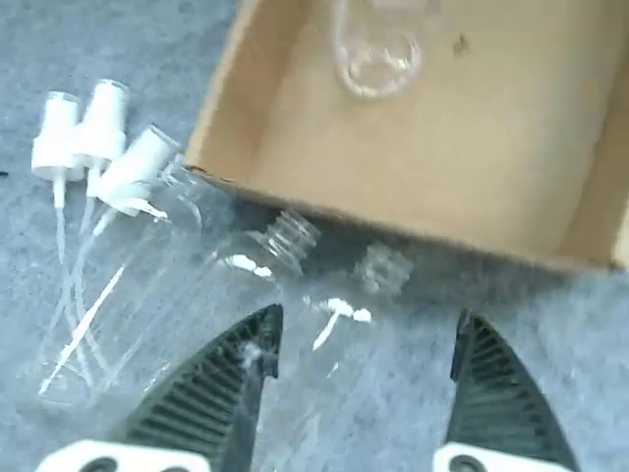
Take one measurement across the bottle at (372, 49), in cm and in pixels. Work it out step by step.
True size ~ 4.0 cm
Endpoints: (333, 49), (421, 49)
Apparent size = 421 - 333 = 88 px
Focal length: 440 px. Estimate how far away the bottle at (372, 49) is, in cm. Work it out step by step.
Distance from the camera = focal length * true size / apparent size = 440 * 4.0 / 88 = 20.0 cm
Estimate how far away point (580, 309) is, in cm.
16.2
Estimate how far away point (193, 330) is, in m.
0.199
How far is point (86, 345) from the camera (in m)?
0.210
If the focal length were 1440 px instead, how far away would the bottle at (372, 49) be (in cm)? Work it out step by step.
Distance from the camera = focal length * true size / apparent size = 1440 * 4.0 / 88 = 65.5 cm
